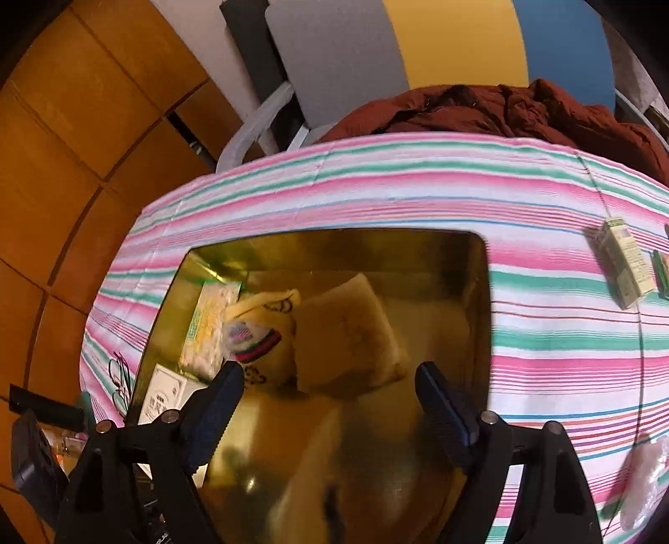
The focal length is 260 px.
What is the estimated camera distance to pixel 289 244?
200 mm

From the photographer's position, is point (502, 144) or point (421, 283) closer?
point (421, 283)

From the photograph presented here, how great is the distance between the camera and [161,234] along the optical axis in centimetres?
42.5

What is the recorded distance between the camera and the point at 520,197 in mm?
179

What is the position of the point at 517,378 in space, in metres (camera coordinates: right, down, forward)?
(0.123, 0.057, 0.126)

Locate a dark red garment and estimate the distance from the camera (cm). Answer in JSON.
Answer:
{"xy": [502, 109], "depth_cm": 38.7}

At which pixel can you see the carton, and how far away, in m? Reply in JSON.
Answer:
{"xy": [161, 396], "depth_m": 0.171}

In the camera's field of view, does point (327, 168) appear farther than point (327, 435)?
Yes

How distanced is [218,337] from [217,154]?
1090 mm

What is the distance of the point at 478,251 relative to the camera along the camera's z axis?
132mm

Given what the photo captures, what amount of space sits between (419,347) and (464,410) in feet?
0.306

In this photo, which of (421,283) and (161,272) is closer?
(421,283)

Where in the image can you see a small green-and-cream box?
[625,268]

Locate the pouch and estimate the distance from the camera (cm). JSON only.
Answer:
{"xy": [264, 335], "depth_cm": 16.7}

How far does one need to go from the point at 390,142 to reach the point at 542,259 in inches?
8.76

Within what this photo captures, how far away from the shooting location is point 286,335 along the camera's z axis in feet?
0.557

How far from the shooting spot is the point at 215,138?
948mm

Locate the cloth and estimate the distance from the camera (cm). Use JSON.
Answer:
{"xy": [544, 335], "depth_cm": 12.9}

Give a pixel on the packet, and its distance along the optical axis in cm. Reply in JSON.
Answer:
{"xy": [205, 327], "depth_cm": 22.4}

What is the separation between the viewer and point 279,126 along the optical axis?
2.862 ft

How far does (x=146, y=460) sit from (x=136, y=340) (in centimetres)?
34.4

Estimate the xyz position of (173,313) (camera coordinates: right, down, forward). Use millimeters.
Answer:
(-161, 23, 232)

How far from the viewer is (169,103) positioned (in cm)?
68.0
